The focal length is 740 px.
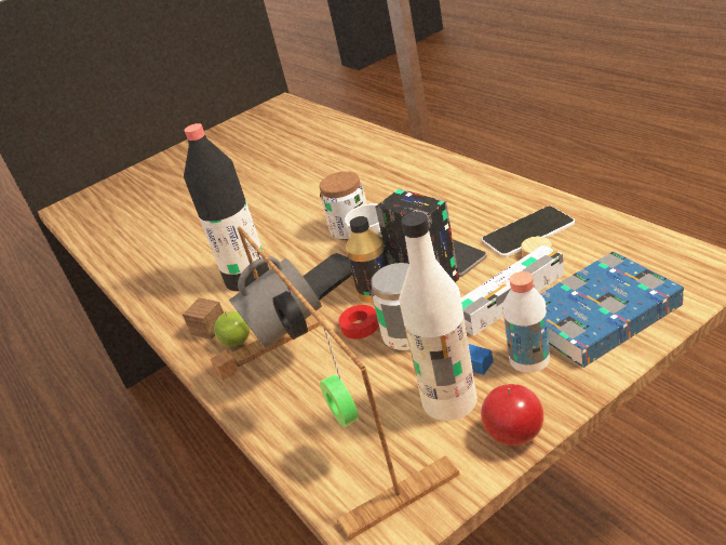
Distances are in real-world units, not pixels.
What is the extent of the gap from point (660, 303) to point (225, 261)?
0.717 meters

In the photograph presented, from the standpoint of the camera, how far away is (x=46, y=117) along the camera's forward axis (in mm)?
1766

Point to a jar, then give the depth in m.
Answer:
(340,200), 1.372 m

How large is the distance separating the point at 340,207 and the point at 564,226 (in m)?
0.399

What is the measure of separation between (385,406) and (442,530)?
221 millimetres

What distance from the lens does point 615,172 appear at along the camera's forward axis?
2.594m

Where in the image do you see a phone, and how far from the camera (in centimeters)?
(525,229), 132.0 centimeters

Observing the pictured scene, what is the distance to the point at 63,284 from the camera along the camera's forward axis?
9.035 feet

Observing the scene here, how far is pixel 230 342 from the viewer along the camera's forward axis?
1206mm

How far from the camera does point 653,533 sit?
149.6cm

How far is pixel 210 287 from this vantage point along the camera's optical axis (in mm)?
1394

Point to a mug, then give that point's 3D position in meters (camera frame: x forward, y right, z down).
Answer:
(261,295), at (1.057, -0.144, 0.033)

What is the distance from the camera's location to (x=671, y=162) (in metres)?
2.571

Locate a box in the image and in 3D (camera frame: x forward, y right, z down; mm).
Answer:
[495, 290], at (1146, 202, 27)

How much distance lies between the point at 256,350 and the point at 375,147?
704mm

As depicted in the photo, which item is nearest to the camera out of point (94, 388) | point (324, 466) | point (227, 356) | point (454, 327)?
point (454, 327)

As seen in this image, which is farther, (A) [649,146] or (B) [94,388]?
(A) [649,146]

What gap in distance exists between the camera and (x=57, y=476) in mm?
1948

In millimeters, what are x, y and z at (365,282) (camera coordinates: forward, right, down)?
(1230, 4, 17)

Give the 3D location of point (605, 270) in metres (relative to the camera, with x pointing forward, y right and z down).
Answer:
(1.145, 0.368, -0.002)

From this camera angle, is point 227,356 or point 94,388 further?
point 94,388
